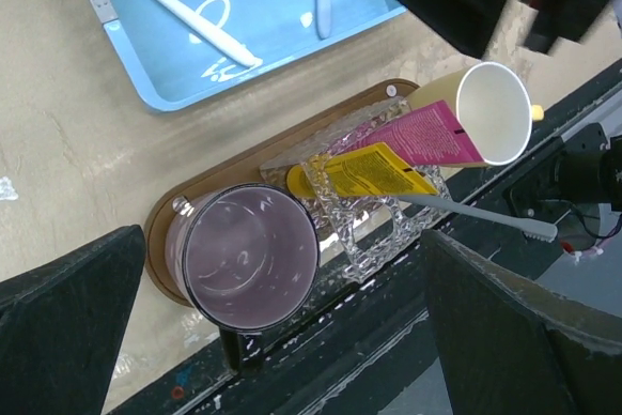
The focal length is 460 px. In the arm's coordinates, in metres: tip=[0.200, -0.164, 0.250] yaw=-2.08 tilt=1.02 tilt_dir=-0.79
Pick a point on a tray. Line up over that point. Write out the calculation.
Tray: at (238, 171)
Going straight down, the gripper lands at: (194, 227)
Gap right in the image ≈ 0.054 m
Gap up in the image ≈ 0.044 m
Image right, in the arm's axes = (cos(yaw), sin(yaw)) = (cos(-2.08), sin(-2.08)) = (-0.487, -0.873)
Image up, in the arm's axes = (-sin(yaw), cos(yaw)) = (0.873, -0.487)
Move = gap right * image right + gap up * image up = 0.054 * (-0.487, -0.873) + 0.044 * (0.873, -0.487) = (0.012, -0.069) m
Target = tip + move = (0.200, -0.164) + (0.012, -0.069) = (0.212, -0.233) m
Distance to move = sqrt(0.012^2 + (-0.069)^2) = 0.070 m
Already lined up (within 0.02 m)? 0.070 >= 0.02, so no
